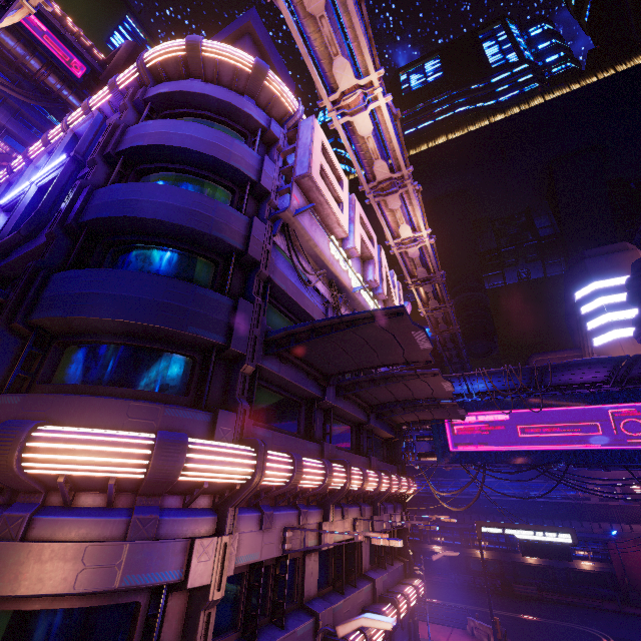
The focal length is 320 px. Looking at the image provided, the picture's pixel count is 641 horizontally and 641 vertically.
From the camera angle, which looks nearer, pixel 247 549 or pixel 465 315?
pixel 247 549

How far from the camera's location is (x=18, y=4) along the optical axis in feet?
39.9

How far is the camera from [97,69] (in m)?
41.5

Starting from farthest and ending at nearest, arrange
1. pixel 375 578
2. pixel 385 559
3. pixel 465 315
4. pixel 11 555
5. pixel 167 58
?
1. pixel 465 315
2. pixel 385 559
3. pixel 375 578
4. pixel 167 58
5. pixel 11 555

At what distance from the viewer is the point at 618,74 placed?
62.2m

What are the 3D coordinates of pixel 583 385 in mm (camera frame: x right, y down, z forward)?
(17162, 4217, 20922)

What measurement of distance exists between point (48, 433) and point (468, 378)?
21914 mm

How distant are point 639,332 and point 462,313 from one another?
41.5 meters

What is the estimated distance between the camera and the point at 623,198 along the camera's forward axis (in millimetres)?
67375

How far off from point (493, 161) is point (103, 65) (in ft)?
232

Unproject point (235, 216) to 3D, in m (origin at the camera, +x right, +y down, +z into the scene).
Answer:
(-2.55, -3.13, 9.67)

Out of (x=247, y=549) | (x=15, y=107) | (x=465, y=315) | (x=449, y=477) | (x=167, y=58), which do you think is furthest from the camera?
(x=465, y=315)

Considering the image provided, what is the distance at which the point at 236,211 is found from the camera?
32.0 feet

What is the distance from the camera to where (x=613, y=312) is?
43281 millimetres

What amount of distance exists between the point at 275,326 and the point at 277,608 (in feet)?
27.3

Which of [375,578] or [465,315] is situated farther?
[465,315]

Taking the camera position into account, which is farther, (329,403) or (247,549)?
(329,403)

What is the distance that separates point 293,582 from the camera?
32.2 ft

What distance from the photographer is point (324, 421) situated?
13.0 meters

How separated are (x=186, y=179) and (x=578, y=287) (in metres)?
56.6

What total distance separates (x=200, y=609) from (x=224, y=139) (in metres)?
12.3

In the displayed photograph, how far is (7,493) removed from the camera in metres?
5.67

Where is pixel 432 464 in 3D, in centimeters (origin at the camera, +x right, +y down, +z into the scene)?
(866, 1115, 2486)
